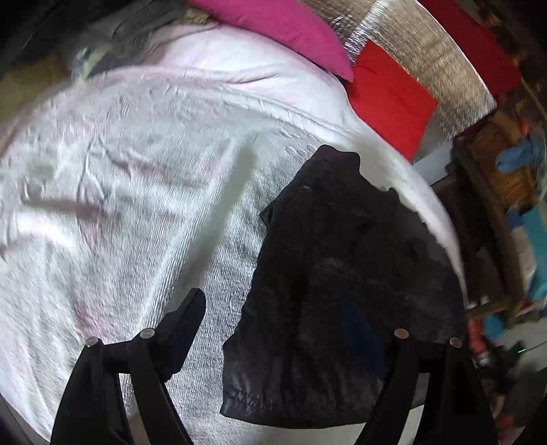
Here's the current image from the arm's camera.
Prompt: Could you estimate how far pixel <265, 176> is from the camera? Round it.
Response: Approximately 10 inches.

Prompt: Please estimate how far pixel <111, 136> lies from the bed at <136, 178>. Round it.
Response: Best guess: 3 inches.

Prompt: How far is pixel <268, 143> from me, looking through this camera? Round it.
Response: Close to 11 inches.

